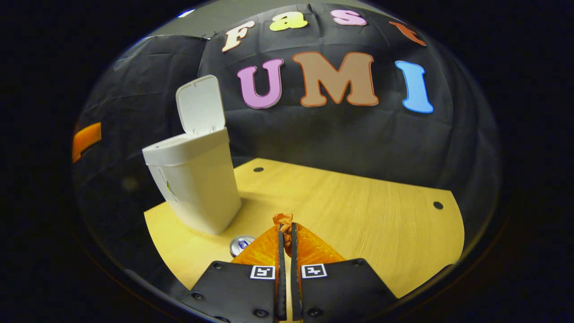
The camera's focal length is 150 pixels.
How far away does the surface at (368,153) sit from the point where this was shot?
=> Approximately 21.4 in.
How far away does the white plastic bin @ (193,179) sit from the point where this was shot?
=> Approximately 9.4 in.
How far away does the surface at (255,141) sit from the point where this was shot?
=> Approximately 32.2 in.
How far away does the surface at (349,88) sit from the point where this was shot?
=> Approximately 17.6 in.
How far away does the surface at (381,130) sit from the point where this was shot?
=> Approximately 18.5 in.
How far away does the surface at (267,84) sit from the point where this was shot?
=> Approximately 24.0 in.
